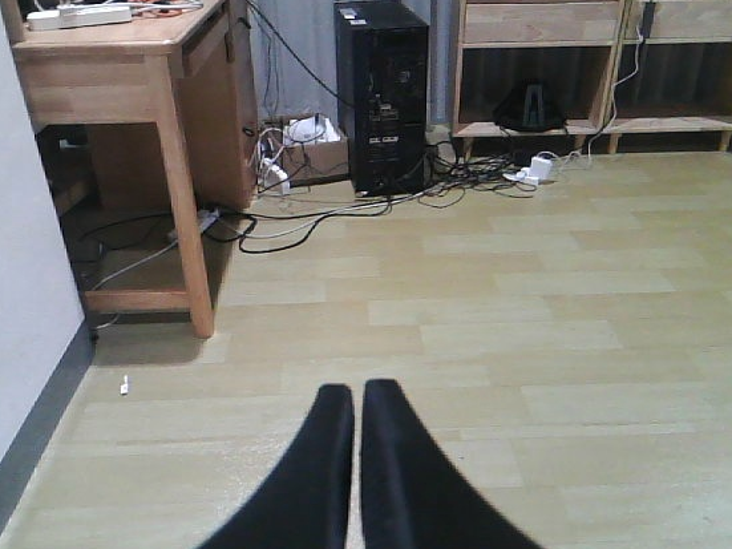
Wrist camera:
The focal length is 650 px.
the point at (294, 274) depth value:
76 in
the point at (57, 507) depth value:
48 in
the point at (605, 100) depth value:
101 in
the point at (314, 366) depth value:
62 in
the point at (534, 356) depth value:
62 in
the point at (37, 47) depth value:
51 in
